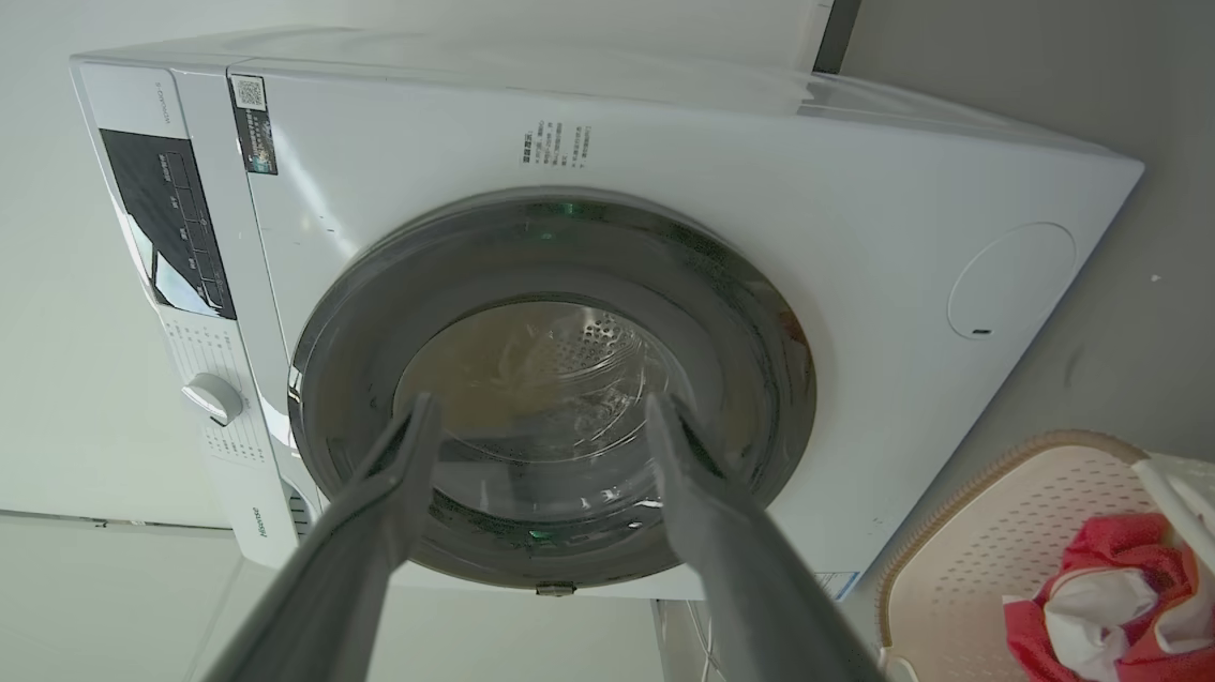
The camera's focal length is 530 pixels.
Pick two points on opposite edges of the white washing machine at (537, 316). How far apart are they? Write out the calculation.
Real size ≈ 82.8 cm
Edge pixels: (143, 291), (1023, 349)
Apparent size = √((1023 - 143)² + (349 - 291)²) = 882 px
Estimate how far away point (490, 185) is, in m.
0.393
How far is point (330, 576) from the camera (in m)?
0.072
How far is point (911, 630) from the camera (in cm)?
49.0
